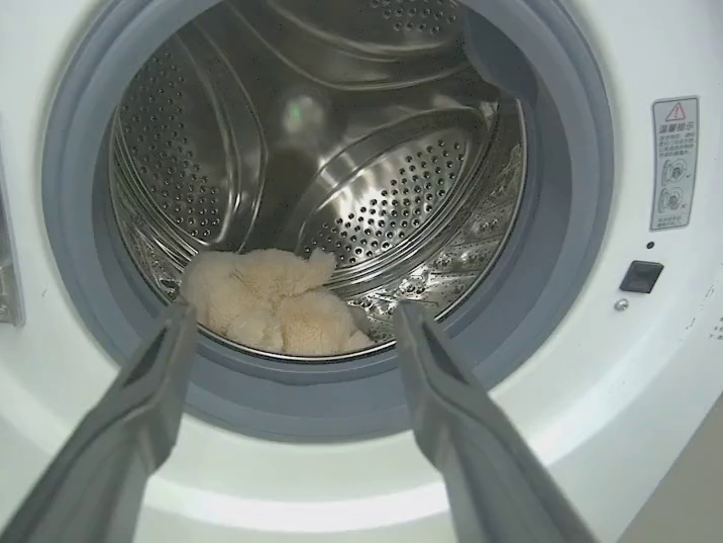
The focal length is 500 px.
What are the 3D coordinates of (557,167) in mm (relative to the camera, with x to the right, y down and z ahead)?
(115, -62, 308)

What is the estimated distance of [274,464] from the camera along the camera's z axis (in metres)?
0.380

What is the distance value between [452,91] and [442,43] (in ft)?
0.199

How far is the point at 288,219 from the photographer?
2.266 ft

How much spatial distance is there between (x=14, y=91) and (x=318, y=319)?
32.9 cm

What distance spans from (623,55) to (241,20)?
0.438m

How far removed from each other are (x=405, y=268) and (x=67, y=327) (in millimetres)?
496

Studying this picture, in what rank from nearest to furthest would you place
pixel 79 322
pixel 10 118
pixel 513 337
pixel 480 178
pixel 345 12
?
pixel 10 118
pixel 79 322
pixel 513 337
pixel 345 12
pixel 480 178

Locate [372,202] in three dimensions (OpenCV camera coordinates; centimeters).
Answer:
(1.0, -9.6, 70.4)

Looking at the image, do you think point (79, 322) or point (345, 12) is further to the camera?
point (345, 12)

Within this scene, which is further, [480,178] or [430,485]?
[480,178]

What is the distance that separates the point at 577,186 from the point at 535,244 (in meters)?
0.057

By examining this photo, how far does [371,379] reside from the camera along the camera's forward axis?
0.407 meters

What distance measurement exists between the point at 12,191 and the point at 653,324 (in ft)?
1.379

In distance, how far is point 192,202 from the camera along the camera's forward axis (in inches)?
25.64

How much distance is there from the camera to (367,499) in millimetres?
407

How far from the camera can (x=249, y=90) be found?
0.604 metres

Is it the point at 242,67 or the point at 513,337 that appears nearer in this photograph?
the point at 513,337

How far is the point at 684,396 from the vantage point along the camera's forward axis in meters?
0.374

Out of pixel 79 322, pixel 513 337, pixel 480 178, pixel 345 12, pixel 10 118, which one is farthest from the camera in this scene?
pixel 480 178

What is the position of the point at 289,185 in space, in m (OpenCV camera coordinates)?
(-0.102, -0.116, 0.671)

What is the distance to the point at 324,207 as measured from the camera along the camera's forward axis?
693mm

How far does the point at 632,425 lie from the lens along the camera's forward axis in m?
0.382
